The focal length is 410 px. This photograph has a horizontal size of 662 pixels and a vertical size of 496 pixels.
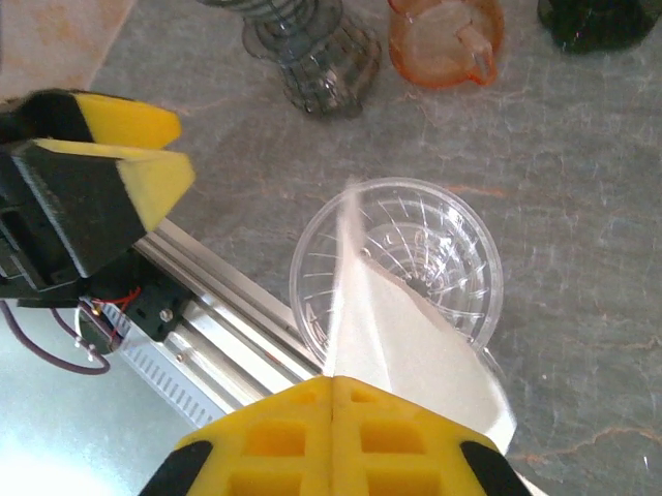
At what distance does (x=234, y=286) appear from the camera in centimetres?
43.4

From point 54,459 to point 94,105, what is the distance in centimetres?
46.0

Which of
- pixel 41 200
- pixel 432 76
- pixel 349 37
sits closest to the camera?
pixel 41 200

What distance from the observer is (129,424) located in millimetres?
464

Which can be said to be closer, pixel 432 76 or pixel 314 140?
pixel 432 76

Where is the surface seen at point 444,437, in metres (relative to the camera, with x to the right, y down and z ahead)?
(0.017, 0.031, 0.064)

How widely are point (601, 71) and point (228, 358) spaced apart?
43.5 cm

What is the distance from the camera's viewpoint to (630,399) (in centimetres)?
29.4

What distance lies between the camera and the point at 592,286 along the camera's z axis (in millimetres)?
314

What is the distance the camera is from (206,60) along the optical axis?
19.71 inches

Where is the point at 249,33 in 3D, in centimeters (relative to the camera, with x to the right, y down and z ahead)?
(-7.5, -18.6, 35.3)

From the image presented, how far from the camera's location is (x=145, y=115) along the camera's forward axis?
27.0 cm

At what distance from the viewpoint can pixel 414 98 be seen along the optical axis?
1.285 ft

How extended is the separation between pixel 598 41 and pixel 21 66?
0.707m

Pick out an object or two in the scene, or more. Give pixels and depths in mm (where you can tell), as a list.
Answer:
- clear ribbed plastic dripper (455,222)
- white folded paper coffee filter (385,315)
- aluminium rail (222,300): 437 mm

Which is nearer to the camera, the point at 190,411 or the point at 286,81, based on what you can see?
the point at 286,81

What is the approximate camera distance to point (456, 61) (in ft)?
1.232

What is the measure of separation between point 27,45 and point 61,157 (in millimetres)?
571
